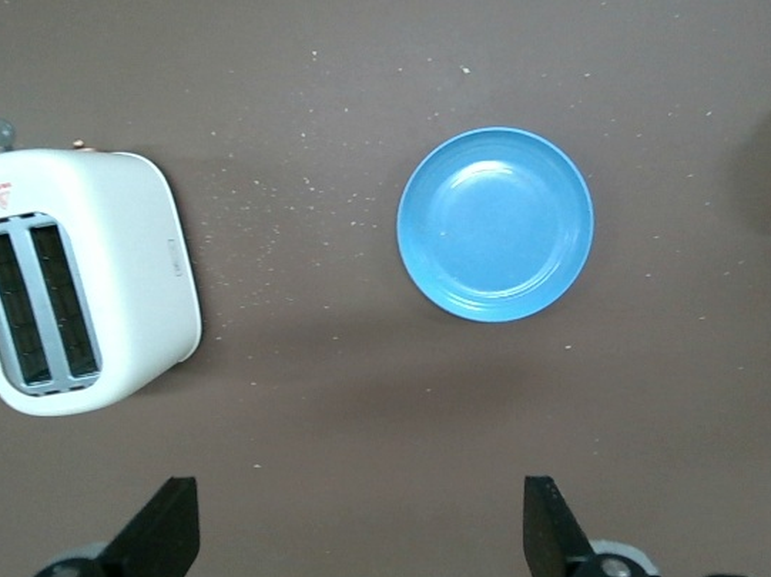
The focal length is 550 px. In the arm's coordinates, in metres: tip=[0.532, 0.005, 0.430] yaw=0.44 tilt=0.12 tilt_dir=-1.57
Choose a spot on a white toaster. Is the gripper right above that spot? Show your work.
White toaster: at (66, 241)
Where the gripper would land: (407, 262)
Offset right in the picture ≈ -0.267 m
Offset up in the picture ≈ 0.043 m
Picture right, in the arm's axes = (cos(yaw), sin(yaw)) = (cos(0.44), sin(0.44)) = (0.905, 0.426)
Picture up, in the arm's axes = (-sin(yaw), cos(yaw)) = (-0.426, 0.905)
Move = offset right × picture right + offset up × picture up = -0.267 × (0.905, 0.426) + 0.043 × (-0.426, 0.905) = (-0.260, -0.075) m
Goal = tip + move = (0.532, 0.005) + (-0.260, -0.075) = (0.272, -0.070) m
Length of the move = √((-0.260)² + (-0.075)²) = 0.271 m
Lined up (within 0.02 m)? 0.271 ≥ 0.02, so no
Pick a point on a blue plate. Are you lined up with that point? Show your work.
Blue plate: at (496, 205)
Where the gripper would land: (407, 262)
Offset right in the picture ≈ 0.092 m
Offset up in the picture ≈ 0.055 m
Picture right, in the arm's axes = (cos(yaw), sin(yaw)) = (cos(0.44), sin(0.44)) = (0.905, 0.426)
Picture up, in the arm's axes = (-sin(yaw), cos(yaw)) = (-0.426, 0.905)
Move = offset right × picture right + offset up × picture up = 0.092 × (0.905, 0.426) + 0.055 × (-0.426, 0.905) = (0.060, 0.089) m
Goal = tip + move = (0.532, 0.005) + (0.060, 0.089) = (0.592, 0.094) m
Length of the move = √(0.060² + 0.089²) = 0.107 m
Lined up (within 0.02 m)? 0.107 ≥ 0.02, so no
